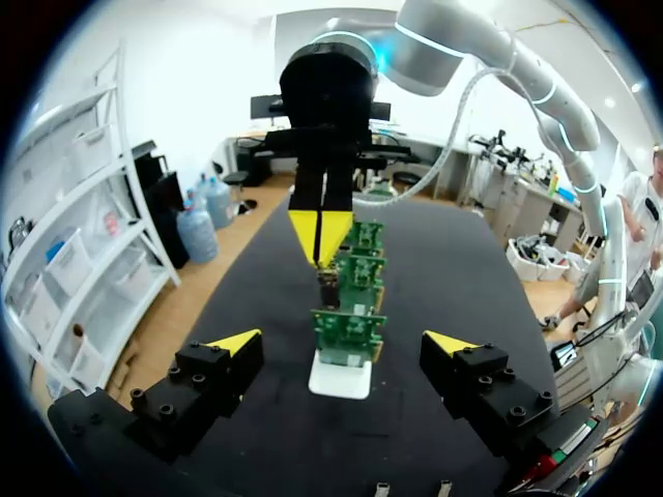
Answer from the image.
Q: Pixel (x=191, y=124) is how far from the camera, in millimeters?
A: Approximately 1480 millimeters.
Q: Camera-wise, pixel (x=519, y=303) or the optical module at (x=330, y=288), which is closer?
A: The optical module at (x=330, y=288).
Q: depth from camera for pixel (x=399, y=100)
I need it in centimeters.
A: Approximately 222 centimeters.
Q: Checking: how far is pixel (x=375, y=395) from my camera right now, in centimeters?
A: Approximately 25 centimeters.
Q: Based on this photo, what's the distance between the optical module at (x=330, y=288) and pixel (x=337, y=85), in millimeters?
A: Approximately 154 millimeters.
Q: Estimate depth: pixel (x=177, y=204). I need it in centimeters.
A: Approximately 129 centimeters.
